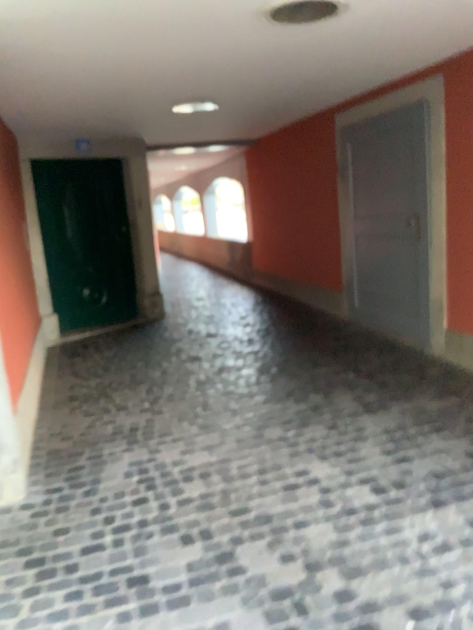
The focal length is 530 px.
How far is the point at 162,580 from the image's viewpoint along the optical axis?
196 centimetres

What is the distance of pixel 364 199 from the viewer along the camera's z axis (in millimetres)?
4758

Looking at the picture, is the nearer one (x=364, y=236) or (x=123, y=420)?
(x=123, y=420)

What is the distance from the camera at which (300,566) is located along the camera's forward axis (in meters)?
2.00

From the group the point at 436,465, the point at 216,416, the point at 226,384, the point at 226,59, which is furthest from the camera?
the point at 226,384

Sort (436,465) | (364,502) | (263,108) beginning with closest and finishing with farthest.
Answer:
(364,502) < (436,465) < (263,108)

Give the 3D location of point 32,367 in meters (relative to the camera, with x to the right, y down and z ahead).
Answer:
(-1.44, 0.42, 3.76)

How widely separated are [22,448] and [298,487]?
1.46 metres

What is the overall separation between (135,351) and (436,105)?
3173mm

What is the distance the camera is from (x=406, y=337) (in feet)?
14.7

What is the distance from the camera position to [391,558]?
202cm

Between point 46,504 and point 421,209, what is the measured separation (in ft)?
10.7

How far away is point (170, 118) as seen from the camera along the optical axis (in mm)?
4605

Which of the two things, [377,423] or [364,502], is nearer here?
[364,502]

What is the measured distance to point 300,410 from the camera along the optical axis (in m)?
3.40

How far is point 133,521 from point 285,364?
89.2 inches

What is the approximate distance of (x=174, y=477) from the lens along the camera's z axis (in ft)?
8.77

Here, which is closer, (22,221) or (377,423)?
(377,423)

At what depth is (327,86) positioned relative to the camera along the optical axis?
3859 mm

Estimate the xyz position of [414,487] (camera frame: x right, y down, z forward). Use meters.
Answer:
(0.83, 0.84, 2.48)

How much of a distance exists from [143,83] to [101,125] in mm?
1379

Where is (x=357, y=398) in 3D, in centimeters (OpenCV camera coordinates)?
(82, 61, 355)

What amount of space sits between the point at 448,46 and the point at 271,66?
1.05 metres
